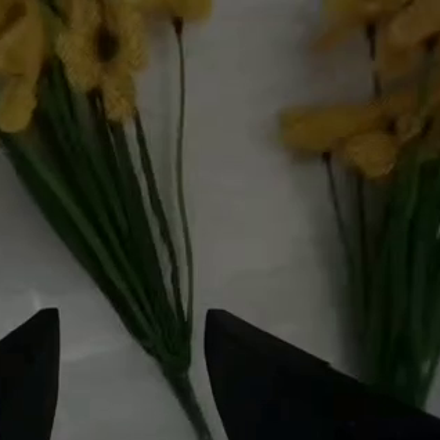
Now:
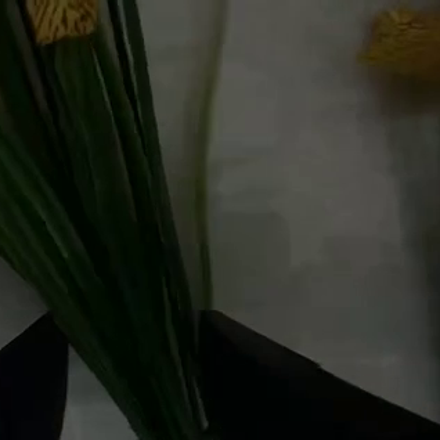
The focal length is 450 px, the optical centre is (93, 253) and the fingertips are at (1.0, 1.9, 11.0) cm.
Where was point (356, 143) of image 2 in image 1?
[275, 184]
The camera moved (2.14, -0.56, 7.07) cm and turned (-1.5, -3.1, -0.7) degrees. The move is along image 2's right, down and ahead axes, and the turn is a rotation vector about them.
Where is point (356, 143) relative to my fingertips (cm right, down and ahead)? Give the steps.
Same point in image 1: (275, 184)
Lens distortion: small
Corrected for the turn = (275, 184) rotated by (1.5, 3.1, 0.7) degrees = (306, 173)
Shift in x = 306 − 356 = -50 px
Pixels from centre = 306 − 93 = 213 px
Depth = (focal length × move right − pixels from centre × move ahead) ÷ shift = (450 × 2.14 − 213 × 7.07) ÷ (-50) = (963 − 1505.91) ÷ (-50) = -542.91 ÷ (-50) = 10.9 cm
Right of the camera = (x − centre x) × depth ÷ focal length = (356 − 93) × 10.9 ÷ 450 = 6.4 cm
Down from the camera = (y − centre y) × depth ÷ focal length = (143 − 253) × 10.9 ÷ 450 = -2.7 cm
Offset = (right, down, depth) − fingertips = (6.4, -2.7, 10.9) − (1.0, 1.9, 11.0) = (5.4, -4.6, -0.1) cm
If I closed now, would that point be between the fingertips? no
